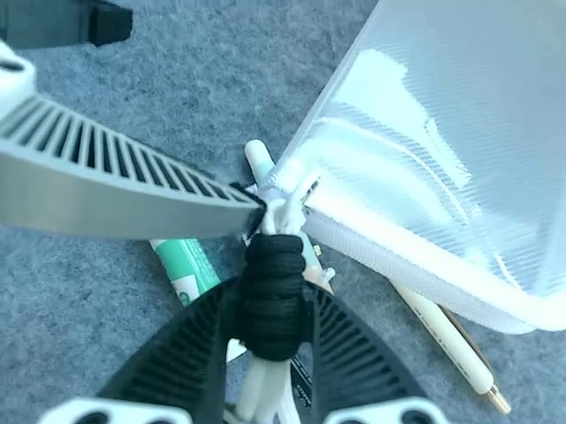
- the point at x=123, y=178-the cream pen located at x=442, y=339 closer to camera: The point at x=123, y=178
- nearer item, the point at x=24, y=302 vs the point at x=238, y=213: The point at x=238, y=213
- the point at x=393, y=284 depth (from camera): 19 centimetres
- the point at x=313, y=290 range from camera: 12 centimetres
- closer: the point at x=15, y=395 or the point at x=355, y=356: The point at x=355, y=356
